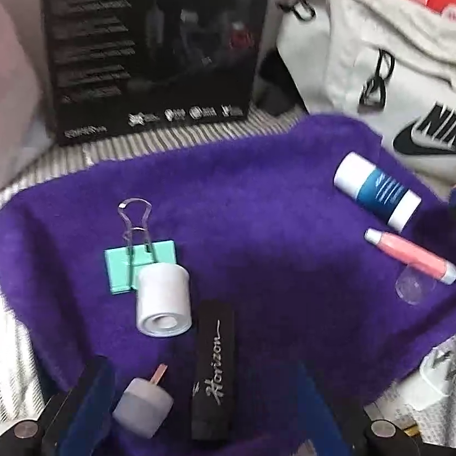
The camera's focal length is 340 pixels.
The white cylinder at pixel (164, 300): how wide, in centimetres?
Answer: 2.9 cm wide.
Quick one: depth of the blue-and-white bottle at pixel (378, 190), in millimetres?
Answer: The blue-and-white bottle at pixel (378, 190) sits about 248 mm away.
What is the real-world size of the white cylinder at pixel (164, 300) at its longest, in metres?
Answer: Roughly 0.041 m at its longest.
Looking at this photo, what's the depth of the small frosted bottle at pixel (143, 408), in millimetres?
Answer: That's 145 mm.
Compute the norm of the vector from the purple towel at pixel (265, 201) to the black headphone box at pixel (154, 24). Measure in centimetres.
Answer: It comes to 18.7 cm.
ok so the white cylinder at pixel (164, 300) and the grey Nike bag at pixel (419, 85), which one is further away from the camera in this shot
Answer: It would be the grey Nike bag.
